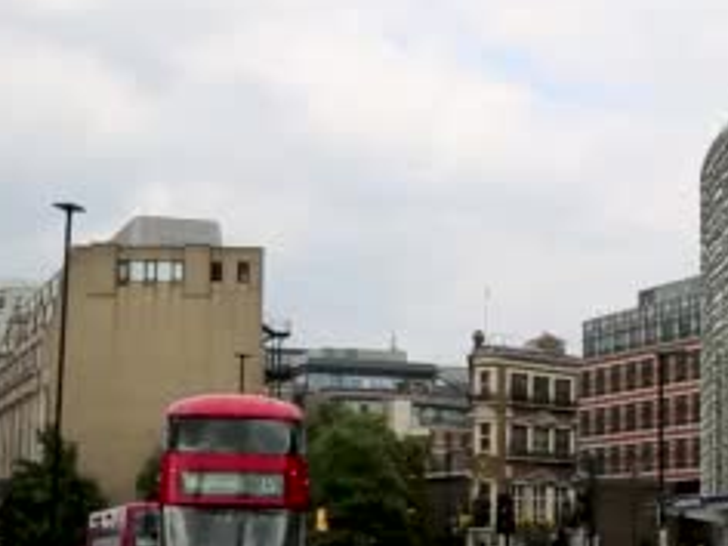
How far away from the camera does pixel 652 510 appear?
43046mm

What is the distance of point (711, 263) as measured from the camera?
68.7 metres

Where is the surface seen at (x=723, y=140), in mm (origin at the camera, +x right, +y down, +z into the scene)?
(11286, -4178, 65065)

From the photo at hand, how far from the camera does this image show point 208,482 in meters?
36.2

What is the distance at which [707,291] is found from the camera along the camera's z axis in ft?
229

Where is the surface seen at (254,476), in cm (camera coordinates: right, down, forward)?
(-190, 355, 3638)

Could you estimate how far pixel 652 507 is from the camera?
43.0 meters

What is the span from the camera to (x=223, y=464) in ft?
119

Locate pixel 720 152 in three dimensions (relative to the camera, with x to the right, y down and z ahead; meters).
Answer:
(11.37, -3.85, 66.11)

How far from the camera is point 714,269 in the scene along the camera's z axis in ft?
222

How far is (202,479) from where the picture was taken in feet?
119

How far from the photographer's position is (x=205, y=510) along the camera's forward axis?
36377 millimetres
